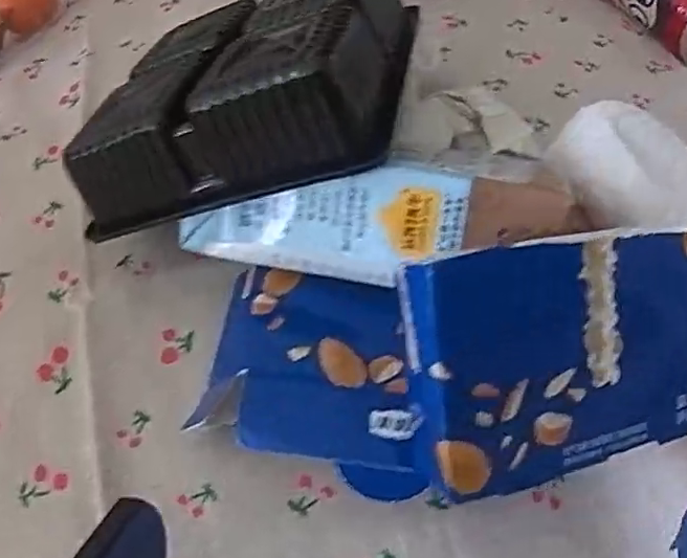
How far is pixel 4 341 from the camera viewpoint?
21.1 centimetres

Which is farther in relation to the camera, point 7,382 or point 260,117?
point 7,382

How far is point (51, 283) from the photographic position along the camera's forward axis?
22.5cm

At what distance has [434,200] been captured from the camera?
0.568ft

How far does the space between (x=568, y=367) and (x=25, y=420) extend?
170 millimetres

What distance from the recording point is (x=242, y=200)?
18.8 cm

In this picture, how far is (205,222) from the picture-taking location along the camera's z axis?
0.660 feet

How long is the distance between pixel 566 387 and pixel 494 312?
2.8 cm

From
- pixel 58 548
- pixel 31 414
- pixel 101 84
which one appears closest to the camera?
pixel 58 548

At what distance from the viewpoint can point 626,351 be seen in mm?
147

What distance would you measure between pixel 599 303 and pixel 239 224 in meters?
0.109

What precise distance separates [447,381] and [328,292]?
7.2 centimetres

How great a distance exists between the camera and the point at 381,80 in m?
0.193

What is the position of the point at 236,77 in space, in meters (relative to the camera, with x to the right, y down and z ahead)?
(-0.031, -0.056, 0.173)

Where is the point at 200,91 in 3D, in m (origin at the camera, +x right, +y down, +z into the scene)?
(-0.042, -0.054, 0.178)

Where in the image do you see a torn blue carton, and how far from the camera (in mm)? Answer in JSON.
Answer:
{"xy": [532, 359], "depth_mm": 140}

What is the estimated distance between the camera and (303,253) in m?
0.192
